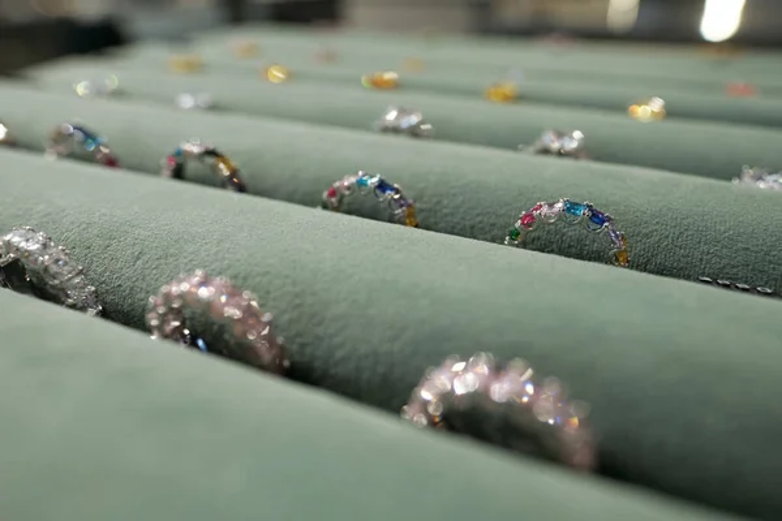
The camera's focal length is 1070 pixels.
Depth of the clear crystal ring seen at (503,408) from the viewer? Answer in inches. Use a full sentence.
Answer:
The clear crystal ring seen at (503,408) has a depth from the camera of 4.7 in.
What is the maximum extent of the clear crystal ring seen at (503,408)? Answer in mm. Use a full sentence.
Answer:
The true length of the clear crystal ring seen at (503,408), not its pixel size, is 20 mm.
